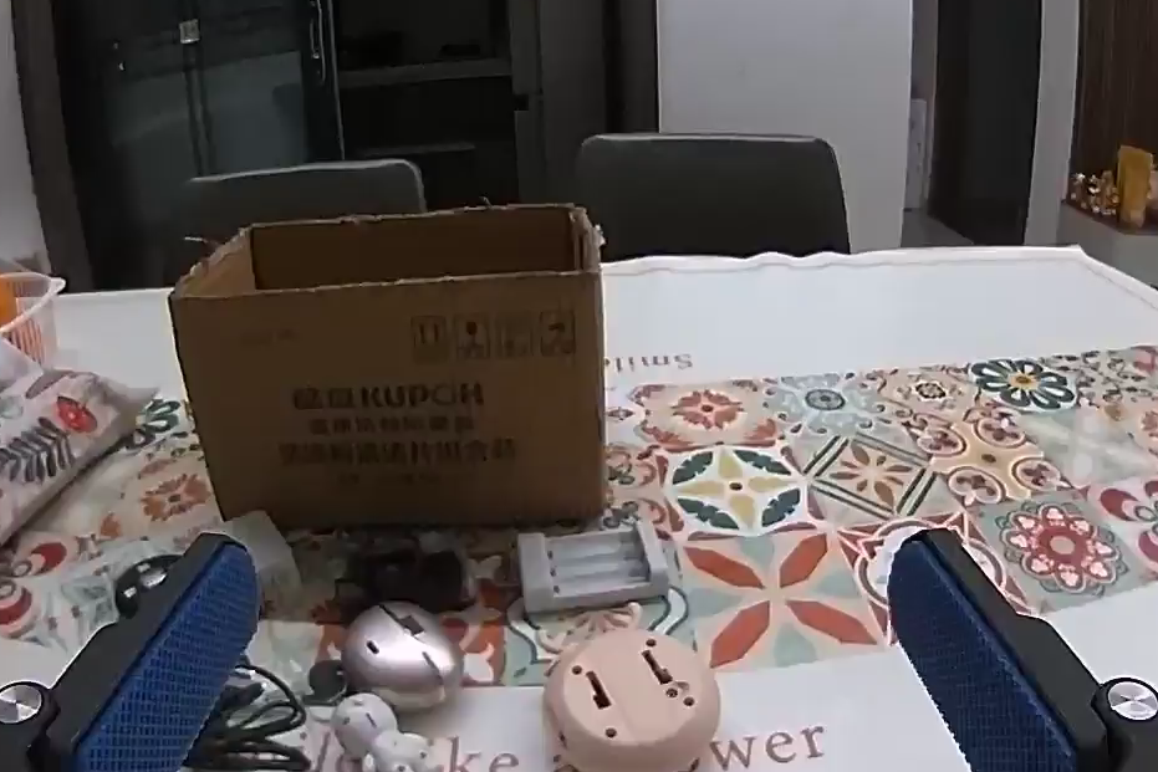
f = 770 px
the pink round gadget depth estimate: 272 mm
the grey battery charger len: 78 mm
nearer to lens (the open cardboard box / the white figurine): The white figurine
